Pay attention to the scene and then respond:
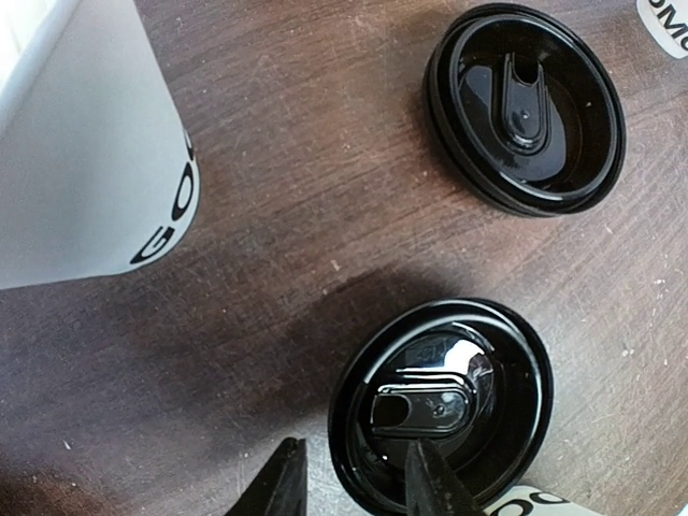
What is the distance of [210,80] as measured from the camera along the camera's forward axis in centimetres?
13.3

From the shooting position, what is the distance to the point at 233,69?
13.4cm

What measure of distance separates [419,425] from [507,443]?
39 millimetres

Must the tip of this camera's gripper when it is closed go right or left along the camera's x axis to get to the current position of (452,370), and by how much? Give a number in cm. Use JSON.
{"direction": "right", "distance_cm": 3.7}

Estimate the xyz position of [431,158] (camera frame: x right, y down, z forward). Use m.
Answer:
(0.032, -0.045, 0.142)

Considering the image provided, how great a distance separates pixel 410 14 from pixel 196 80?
4.15 inches

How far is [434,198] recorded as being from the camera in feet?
0.465

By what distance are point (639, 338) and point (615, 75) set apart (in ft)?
0.515

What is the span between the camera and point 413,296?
0.455 feet

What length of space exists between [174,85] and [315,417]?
0.151 meters

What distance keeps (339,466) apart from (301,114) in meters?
0.132

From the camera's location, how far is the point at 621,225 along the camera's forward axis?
6.07 inches

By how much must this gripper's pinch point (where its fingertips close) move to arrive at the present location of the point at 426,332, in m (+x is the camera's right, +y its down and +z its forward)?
(0.023, -0.031, 0.026)

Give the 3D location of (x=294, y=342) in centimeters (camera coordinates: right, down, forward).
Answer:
(-2.2, 2.8, 13.3)

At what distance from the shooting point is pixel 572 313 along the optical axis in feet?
0.484

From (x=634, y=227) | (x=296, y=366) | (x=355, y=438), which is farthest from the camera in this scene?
(x=634, y=227)

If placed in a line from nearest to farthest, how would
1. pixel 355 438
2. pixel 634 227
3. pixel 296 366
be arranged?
pixel 355 438 < pixel 296 366 < pixel 634 227

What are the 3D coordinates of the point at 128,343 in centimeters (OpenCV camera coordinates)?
(-9.1, 3.0, 12.4)

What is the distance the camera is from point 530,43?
120 mm

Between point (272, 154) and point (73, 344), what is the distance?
0.387ft

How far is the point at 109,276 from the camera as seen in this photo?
0.124 meters

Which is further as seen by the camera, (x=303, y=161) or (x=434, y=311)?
(x=303, y=161)

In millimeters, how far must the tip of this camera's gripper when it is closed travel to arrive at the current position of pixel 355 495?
28

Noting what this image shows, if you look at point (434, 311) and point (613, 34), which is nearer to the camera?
point (434, 311)

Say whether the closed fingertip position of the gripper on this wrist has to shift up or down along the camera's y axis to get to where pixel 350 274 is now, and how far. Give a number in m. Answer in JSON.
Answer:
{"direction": "up", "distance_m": 0.051}

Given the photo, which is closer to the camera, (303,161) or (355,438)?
(355,438)

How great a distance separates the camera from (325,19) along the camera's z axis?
0.459ft
